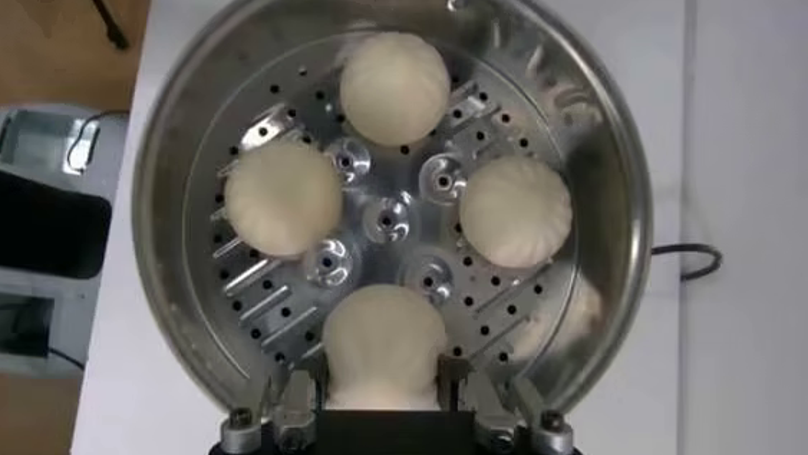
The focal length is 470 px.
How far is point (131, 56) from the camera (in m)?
1.252
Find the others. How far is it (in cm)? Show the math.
Pixel: (284, 197)
Endpoints: (224, 198), (342, 198)
Size in the image = 342 - 224 = 118 px
Actual size ≈ 7.5 cm
Depth = focal length · actual size / size in the image = 470 · 7.5 / 118 = 29.9 cm
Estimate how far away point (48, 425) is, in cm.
113.1
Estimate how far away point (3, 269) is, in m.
0.926
